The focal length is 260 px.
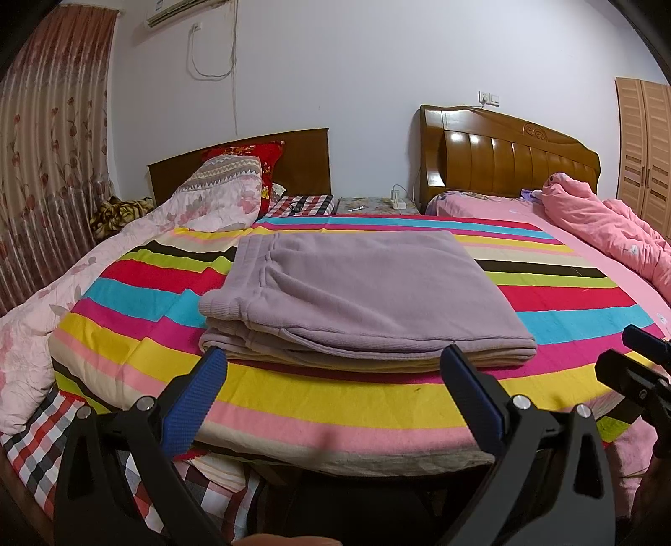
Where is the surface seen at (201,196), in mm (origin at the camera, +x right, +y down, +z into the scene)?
(-713, -435, 1225)

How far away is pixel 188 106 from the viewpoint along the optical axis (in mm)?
1354

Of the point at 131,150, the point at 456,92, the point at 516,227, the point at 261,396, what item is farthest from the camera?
the point at 131,150

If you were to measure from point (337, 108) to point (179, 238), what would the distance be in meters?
1.324

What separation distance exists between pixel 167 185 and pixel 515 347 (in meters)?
2.183

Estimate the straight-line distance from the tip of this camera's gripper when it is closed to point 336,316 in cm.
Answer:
9.4

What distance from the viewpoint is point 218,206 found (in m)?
1.128

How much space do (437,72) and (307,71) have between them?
2.721 ft

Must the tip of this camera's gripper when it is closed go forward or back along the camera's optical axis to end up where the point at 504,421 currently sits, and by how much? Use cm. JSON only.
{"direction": "back", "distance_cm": 7.3}

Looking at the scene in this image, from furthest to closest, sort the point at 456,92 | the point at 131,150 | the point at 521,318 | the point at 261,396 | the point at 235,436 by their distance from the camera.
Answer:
1. the point at 131,150
2. the point at 456,92
3. the point at 521,318
4. the point at 261,396
5. the point at 235,436

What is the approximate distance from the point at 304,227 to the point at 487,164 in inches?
53.49

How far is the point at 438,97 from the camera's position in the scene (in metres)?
1.251

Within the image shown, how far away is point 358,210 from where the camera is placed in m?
1.373

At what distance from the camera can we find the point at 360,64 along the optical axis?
1202 millimetres

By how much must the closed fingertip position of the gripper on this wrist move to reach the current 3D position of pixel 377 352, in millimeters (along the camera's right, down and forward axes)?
(33, 22, 60)

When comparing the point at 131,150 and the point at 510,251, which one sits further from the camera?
the point at 131,150

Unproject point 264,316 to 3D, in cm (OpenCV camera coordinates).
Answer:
(-5.6, 3.2, 20.5)

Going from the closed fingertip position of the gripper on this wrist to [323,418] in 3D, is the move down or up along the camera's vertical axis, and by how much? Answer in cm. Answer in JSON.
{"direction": "down", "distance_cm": 7.3}

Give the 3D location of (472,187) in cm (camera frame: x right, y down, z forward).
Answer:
(84.1, -54.5, 134.8)

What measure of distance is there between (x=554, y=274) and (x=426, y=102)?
57.35 inches

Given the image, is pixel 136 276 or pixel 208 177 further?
pixel 208 177

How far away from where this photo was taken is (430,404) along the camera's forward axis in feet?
0.584

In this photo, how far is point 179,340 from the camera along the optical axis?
0.825 ft

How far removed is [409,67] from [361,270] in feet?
5.390

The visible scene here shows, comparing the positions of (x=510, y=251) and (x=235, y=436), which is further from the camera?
(x=510, y=251)

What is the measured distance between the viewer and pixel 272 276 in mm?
276

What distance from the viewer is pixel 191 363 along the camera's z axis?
8.92 inches
